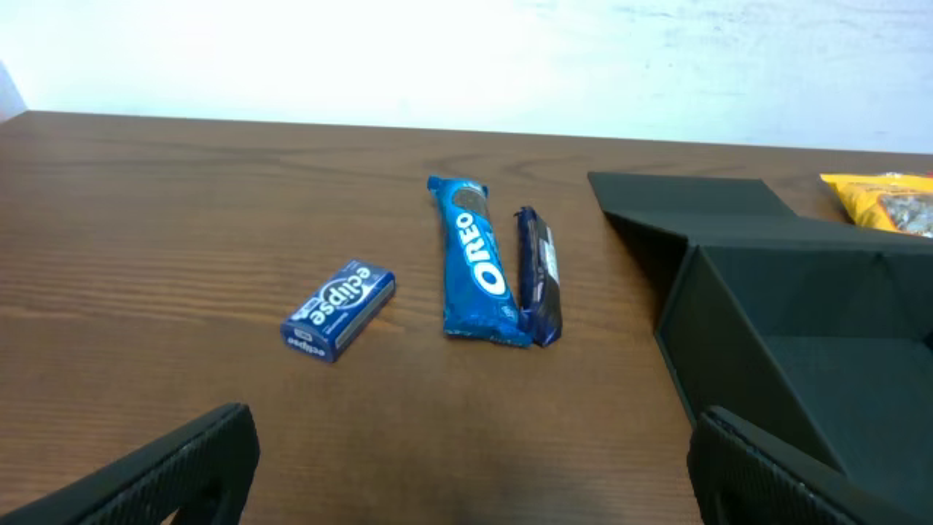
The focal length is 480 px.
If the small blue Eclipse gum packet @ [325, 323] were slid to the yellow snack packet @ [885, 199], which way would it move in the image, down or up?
up
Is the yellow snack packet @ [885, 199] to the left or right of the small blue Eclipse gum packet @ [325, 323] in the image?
right
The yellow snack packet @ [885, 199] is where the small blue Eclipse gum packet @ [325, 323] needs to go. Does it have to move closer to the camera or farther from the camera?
farther
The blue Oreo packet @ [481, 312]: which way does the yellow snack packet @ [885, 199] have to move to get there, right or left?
left
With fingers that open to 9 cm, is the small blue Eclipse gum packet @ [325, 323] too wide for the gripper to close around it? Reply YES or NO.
NO
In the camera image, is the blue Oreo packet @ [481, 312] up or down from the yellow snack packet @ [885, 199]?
down
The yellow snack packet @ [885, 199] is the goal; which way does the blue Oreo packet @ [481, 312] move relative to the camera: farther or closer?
farther
